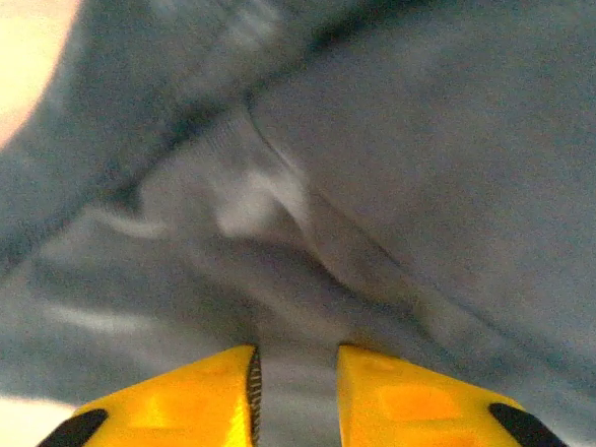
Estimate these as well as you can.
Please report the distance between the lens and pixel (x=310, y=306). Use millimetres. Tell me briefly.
The image puts pixel (x=310, y=306) at a depth of 92 millimetres.
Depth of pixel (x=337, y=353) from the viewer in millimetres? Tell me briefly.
The z-distance from the camera to pixel (x=337, y=353) is 99 millimetres.
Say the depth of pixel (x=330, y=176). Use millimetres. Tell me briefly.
Pixel (x=330, y=176) sits 79 millimetres from the camera.
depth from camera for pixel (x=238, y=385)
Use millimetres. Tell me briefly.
Measured from the camera, pixel (x=238, y=385) is 71 millimetres away.
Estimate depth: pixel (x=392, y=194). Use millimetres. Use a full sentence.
In this image, the depth of pixel (x=392, y=194) is roughly 80 millimetres.
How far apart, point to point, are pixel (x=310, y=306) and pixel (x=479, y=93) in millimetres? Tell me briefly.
From pixel (x=310, y=306) to pixel (x=479, y=93) it is 56 millimetres.
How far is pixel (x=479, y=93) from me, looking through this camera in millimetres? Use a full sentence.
The distance between the camera and pixel (x=479, y=93) comes out to 69 millimetres.
